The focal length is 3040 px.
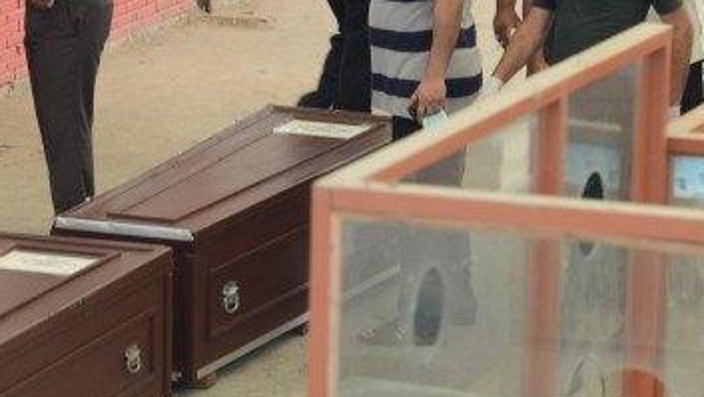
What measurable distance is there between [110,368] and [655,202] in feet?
8.80

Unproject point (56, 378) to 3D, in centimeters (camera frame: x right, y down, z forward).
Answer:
(-94, 57, 961)

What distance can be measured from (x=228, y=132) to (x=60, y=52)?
2.46 feet

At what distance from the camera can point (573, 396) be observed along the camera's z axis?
710 cm

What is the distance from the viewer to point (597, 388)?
715 centimetres

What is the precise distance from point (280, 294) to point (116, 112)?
3.86 meters

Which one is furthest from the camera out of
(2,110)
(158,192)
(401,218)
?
(2,110)

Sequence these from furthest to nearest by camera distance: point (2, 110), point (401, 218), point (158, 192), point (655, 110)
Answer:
point (2, 110)
point (158, 192)
point (655, 110)
point (401, 218)

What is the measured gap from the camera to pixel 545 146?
7.46m

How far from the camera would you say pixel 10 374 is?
9.29m

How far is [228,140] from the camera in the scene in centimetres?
1200

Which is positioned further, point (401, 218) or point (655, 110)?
point (655, 110)

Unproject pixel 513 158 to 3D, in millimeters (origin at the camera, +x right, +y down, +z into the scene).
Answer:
(388, -96, 7321)

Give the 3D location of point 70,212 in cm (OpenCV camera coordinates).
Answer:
(-101, 5, 1084)

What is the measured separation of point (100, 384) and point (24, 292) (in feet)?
1.43

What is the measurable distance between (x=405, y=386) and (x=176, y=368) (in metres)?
4.21

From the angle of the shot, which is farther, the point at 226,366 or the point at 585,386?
the point at 226,366

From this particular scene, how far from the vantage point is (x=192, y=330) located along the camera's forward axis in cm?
1072

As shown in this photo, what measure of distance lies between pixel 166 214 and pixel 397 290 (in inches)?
165

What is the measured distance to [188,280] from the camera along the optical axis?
10649 mm

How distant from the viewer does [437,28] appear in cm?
1101

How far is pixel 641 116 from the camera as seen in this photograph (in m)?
7.94

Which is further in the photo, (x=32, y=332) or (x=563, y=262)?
(x=32, y=332)
